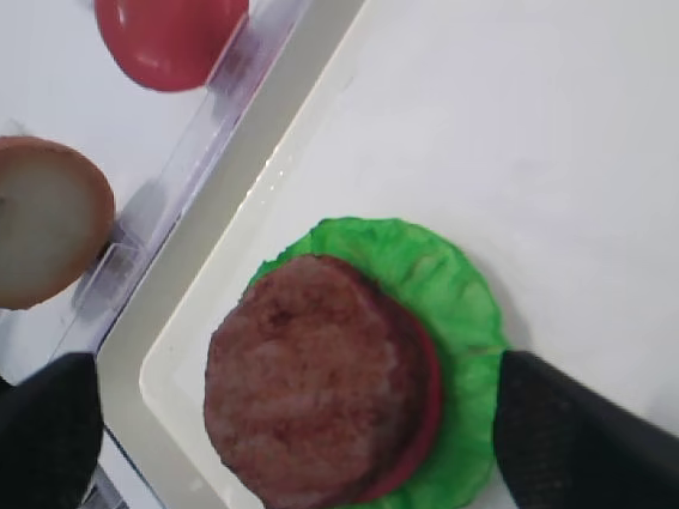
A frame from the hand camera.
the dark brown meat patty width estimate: 8.1 cm.
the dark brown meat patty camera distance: 19.7 cm.
